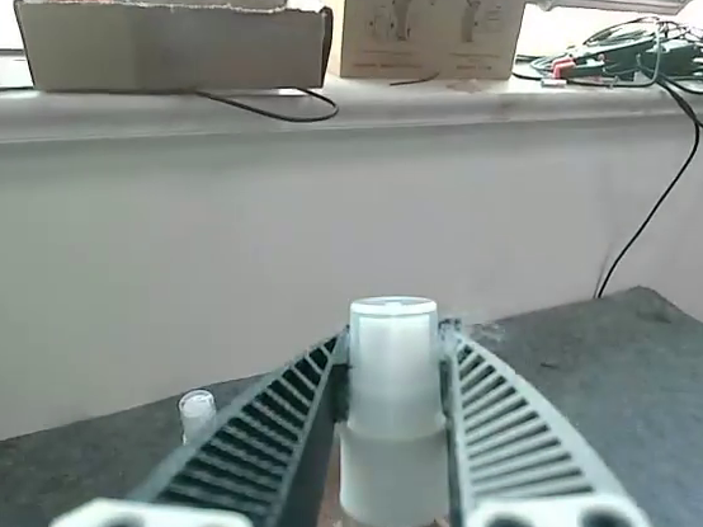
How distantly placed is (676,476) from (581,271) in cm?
27.6

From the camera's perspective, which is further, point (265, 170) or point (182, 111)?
point (265, 170)

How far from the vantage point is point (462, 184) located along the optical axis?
1.836ft

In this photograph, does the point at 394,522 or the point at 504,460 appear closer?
the point at 504,460

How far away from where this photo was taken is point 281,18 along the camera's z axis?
364 millimetres

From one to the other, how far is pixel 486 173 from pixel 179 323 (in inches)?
12.67

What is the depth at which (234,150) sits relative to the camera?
0.45 metres

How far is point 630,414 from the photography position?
1.783 ft

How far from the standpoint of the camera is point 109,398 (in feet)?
1.61

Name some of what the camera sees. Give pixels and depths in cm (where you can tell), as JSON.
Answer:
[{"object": "pale carton", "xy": [435, 22], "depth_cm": 50.2}, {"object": "window ledge", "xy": [349, 108]}]

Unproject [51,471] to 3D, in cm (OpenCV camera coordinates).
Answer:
(-22.9, 15.9, 44.8)

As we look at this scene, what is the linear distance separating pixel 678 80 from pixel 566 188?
0.553 ft

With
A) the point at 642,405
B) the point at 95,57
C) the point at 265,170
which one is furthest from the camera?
the point at 642,405

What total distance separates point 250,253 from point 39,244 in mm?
155

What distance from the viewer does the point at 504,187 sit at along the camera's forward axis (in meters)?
0.58

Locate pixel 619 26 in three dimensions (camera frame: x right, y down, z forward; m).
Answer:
(0.335, -0.296, 0.707)

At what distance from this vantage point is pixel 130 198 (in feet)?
1.43

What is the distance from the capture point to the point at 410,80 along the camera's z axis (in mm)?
518
